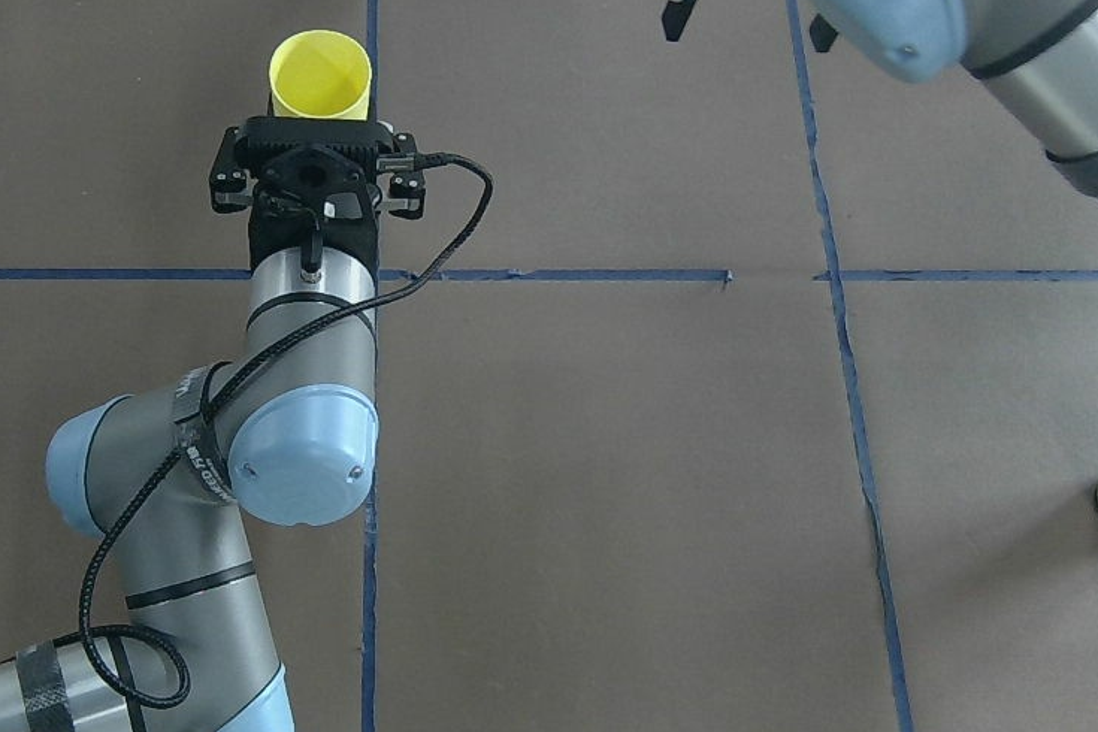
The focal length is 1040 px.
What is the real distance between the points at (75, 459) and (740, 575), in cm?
50.9
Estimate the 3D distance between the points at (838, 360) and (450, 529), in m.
0.356
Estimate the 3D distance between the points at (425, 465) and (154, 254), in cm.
29.8
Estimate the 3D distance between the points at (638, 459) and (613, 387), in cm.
6.3
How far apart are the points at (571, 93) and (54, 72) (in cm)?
48.0
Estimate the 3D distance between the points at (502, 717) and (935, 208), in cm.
59.2
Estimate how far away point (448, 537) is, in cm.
81.8
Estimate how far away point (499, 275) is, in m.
0.898
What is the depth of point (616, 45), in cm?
98.3
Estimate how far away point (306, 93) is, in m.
0.736
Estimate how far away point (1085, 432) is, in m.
0.852
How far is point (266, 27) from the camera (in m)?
0.986
